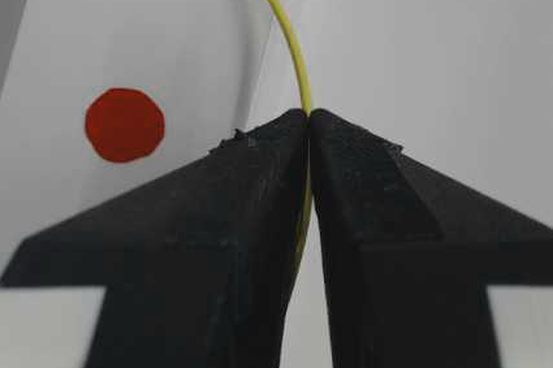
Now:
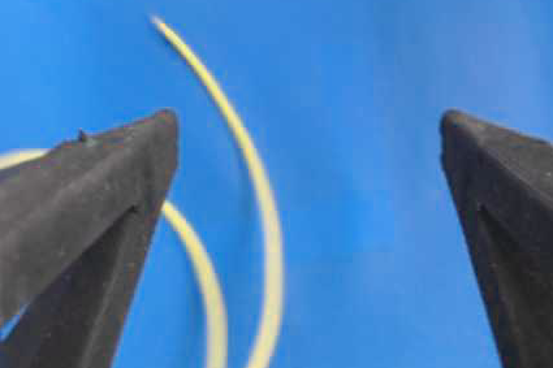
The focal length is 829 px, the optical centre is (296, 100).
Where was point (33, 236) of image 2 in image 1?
on the gripper
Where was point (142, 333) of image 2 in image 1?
out of view
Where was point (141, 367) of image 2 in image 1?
out of view
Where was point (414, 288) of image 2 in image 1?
out of view
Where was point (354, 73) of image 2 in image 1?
out of view
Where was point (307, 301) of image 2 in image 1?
out of view
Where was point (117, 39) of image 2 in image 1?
out of view
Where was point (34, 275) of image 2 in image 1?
on the gripper
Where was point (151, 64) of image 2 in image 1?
out of view
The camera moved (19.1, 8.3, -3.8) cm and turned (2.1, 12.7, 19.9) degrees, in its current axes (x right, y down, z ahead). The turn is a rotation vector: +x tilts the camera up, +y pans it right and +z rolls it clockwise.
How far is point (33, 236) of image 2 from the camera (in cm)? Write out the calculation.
In image 1: it moves with the camera, so can't triangulate
Depth ≈ 8.7 cm
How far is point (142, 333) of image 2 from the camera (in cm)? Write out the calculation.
In image 1: out of view, so can't triangulate
Depth ≈ 27.0 cm
